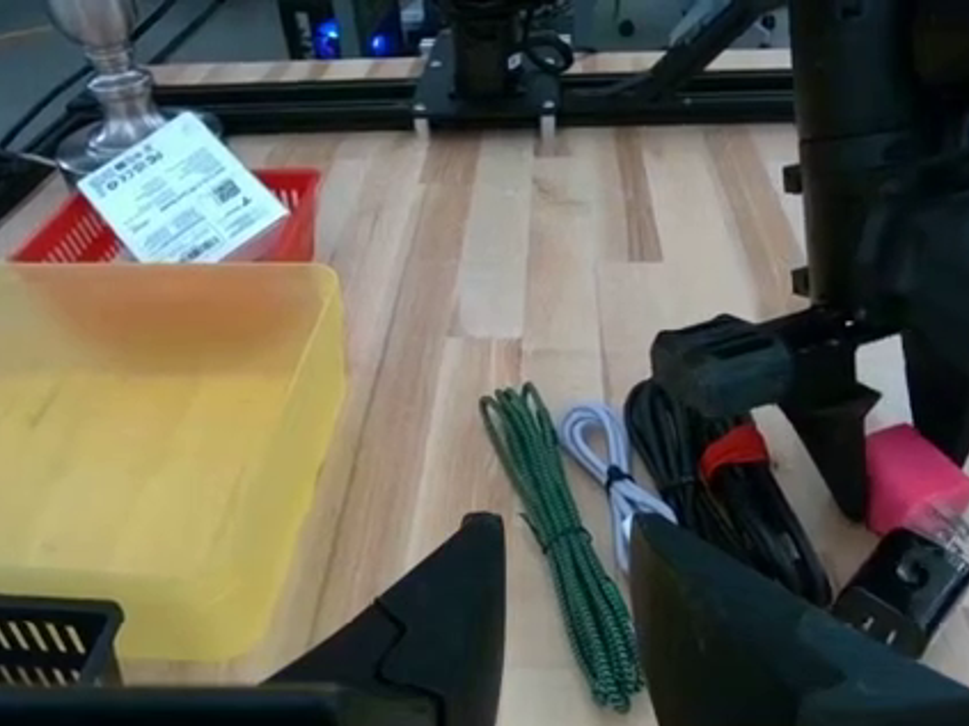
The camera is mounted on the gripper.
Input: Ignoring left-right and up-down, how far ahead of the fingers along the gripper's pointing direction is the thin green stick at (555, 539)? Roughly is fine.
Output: 7 inches
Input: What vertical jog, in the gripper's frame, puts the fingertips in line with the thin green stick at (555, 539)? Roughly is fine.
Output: down 4 inches
